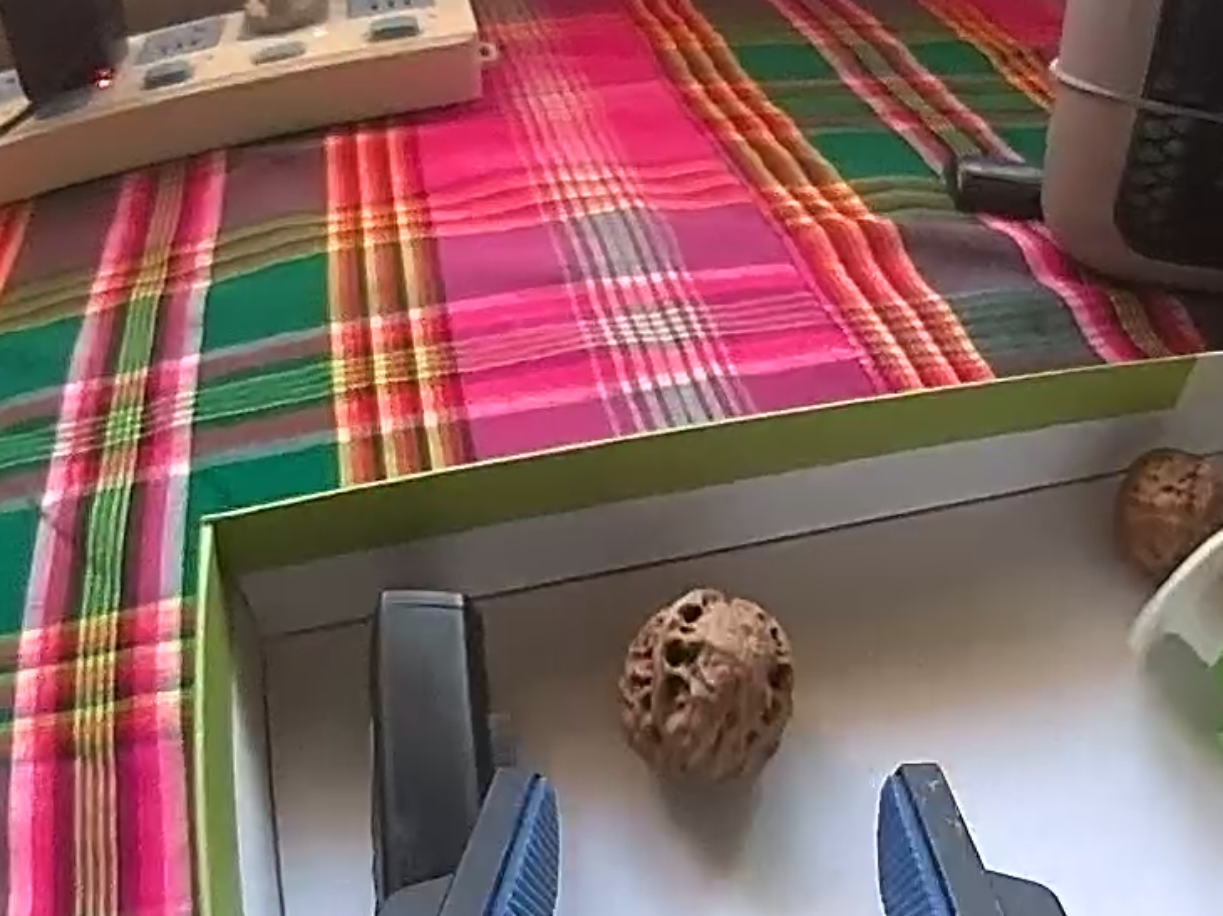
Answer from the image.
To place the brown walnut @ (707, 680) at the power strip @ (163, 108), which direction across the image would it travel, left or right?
left

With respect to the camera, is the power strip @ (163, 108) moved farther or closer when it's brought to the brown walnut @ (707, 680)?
closer

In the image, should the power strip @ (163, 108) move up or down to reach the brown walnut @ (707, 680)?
down

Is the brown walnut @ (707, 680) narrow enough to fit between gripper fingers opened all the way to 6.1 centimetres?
yes

